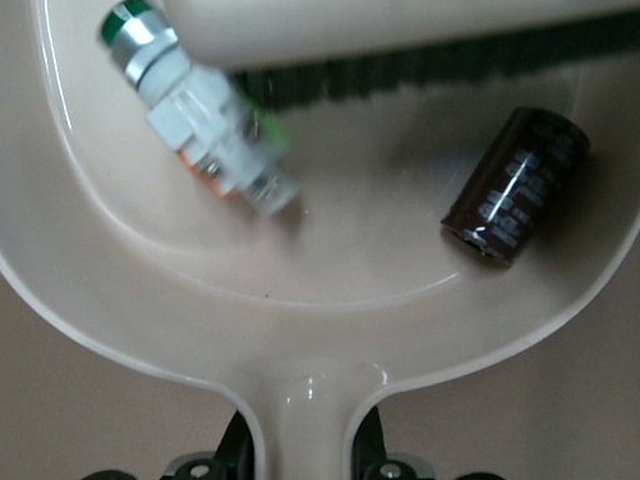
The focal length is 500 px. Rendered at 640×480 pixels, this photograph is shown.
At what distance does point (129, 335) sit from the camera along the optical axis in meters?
0.151

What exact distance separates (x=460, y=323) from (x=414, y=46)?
0.326 feet

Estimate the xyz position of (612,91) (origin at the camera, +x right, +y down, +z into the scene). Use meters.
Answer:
(0.105, -0.053, 0.175)

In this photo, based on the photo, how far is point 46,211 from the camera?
0.572 ft

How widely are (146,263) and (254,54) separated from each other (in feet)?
0.311

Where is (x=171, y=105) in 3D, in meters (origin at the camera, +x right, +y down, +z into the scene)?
(-0.049, -0.044, 0.166)

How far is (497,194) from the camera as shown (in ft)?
0.577

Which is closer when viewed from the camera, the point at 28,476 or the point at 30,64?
the point at 30,64

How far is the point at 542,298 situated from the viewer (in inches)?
6.06

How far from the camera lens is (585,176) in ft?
0.579

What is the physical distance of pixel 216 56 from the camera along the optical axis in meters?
0.136

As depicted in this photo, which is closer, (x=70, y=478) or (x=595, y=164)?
(x=595, y=164)

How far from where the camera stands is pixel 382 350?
16.3 centimetres

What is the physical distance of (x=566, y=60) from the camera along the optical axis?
0.182 meters

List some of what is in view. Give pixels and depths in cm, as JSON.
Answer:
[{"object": "brush", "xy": [436, 5], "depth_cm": 13.0}, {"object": "dark block", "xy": [515, 185], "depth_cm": 17.5}, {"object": "dustpan", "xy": [79, 273], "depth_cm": 16.6}]

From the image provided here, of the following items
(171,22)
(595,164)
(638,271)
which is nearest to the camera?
(171,22)

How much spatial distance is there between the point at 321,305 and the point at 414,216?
5.0 centimetres

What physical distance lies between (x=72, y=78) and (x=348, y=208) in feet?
0.385
